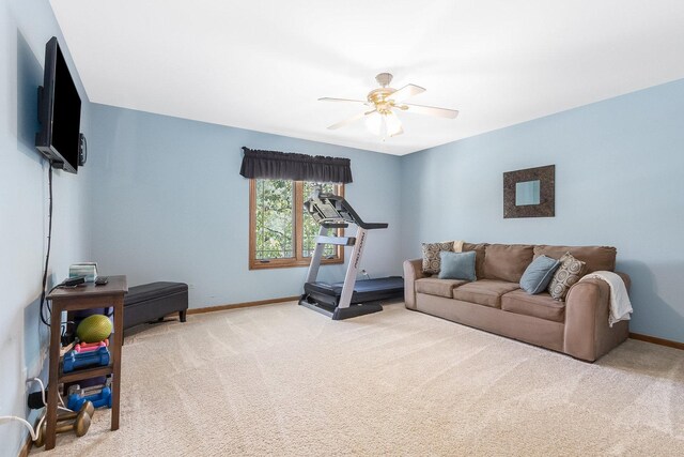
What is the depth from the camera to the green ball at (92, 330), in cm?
202.1
